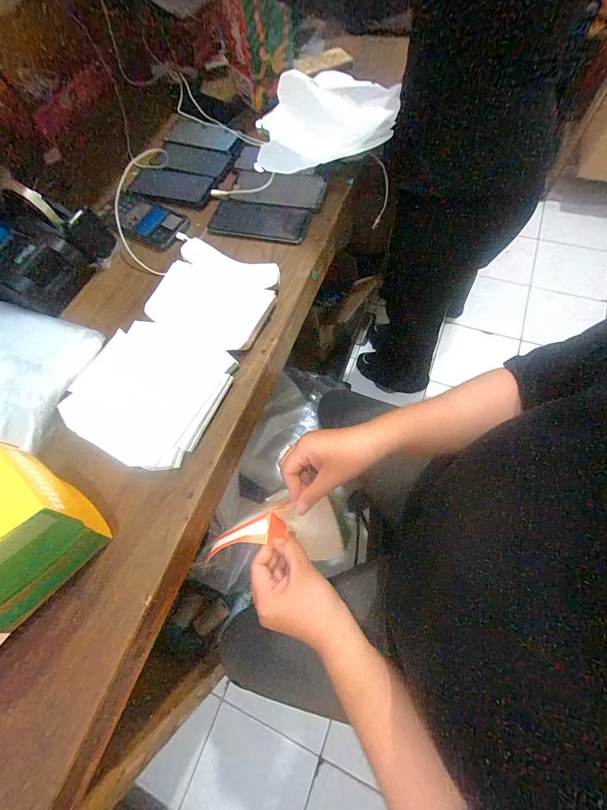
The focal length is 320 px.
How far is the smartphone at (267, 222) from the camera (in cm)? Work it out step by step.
Edges: (212, 215), (308, 228)
True size across the line of sight ≈ 16.9 cm
Size in the image = √((308 − 212)² + (228 − 215)²) = 97 px
Depth = focal length × true size / size in the image = 320 × 16.9 / 97 = 55.8 cm
